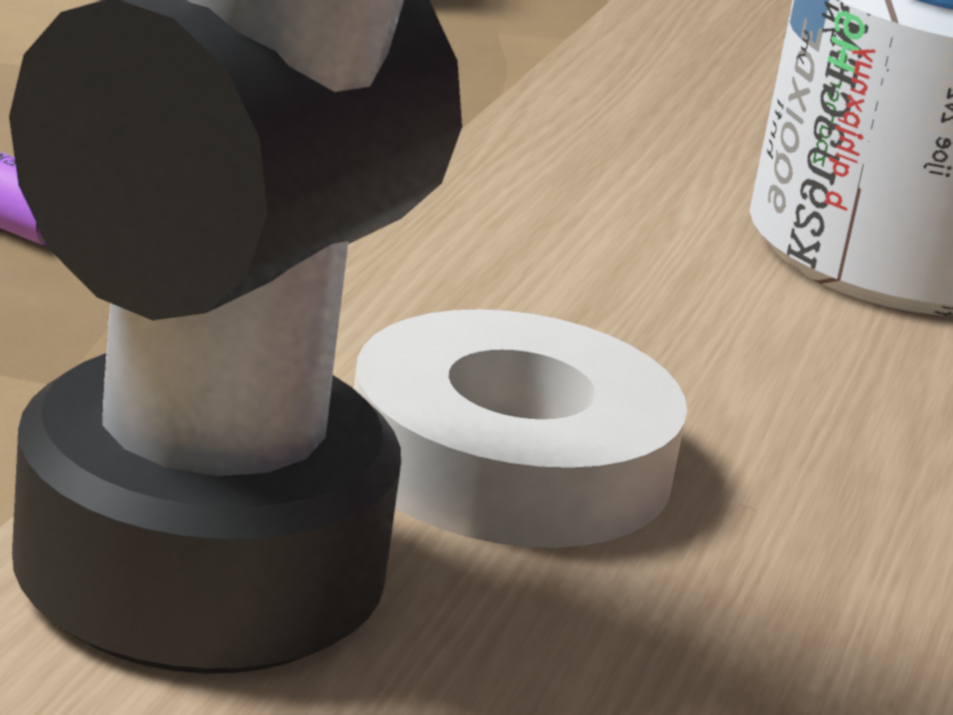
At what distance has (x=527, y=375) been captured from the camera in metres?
0.501

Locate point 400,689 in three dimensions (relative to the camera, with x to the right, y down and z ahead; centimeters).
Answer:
(-1.4, 6.0, 41.0)

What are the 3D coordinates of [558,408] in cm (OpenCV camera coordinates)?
(1.8, 1.1, 50.1)

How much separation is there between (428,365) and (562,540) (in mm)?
51

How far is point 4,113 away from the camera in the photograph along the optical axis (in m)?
0.636

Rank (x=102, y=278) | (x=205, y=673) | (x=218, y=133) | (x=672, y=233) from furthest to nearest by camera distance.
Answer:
(x=672, y=233), (x=205, y=673), (x=102, y=278), (x=218, y=133)

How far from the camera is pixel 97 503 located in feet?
1.286

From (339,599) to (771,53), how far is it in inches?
16.41

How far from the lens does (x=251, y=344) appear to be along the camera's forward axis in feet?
1.279

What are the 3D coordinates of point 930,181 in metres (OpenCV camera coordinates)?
(0.115, -0.045, 0.572)

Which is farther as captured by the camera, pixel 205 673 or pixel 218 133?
pixel 205 673

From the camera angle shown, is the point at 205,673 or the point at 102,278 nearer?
the point at 102,278

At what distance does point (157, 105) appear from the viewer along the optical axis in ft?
1.190

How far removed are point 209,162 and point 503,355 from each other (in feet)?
0.490

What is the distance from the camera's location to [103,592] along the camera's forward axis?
0.397m

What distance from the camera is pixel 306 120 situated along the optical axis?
363 mm

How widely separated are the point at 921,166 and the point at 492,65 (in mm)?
197

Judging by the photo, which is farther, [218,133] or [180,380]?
[180,380]

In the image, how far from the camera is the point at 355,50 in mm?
369

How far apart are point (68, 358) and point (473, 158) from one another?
177 millimetres

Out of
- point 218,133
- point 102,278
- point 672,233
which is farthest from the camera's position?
point 672,233

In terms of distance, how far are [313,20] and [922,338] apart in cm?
26.5

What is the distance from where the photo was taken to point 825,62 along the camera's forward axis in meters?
0.579
